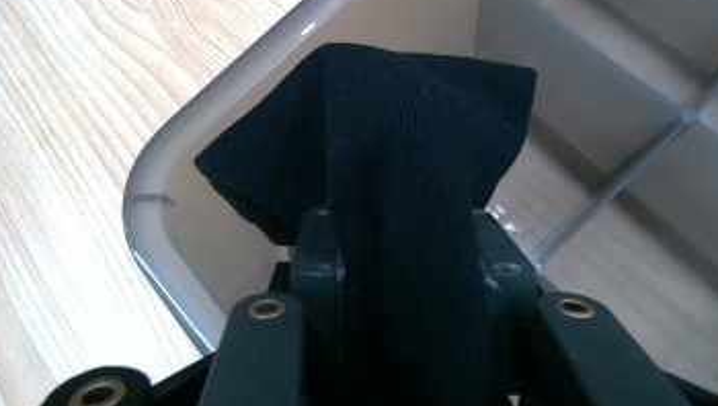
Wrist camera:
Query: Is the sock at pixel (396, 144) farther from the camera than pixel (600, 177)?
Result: no
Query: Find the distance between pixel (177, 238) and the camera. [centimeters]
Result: 10.0 cm from the camera.
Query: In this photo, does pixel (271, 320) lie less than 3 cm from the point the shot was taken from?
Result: no
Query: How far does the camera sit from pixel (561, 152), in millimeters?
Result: That's 169 mm.
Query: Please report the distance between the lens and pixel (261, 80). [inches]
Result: I'd say 4.2 in.
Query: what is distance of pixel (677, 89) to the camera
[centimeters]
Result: About 17.0 cm.
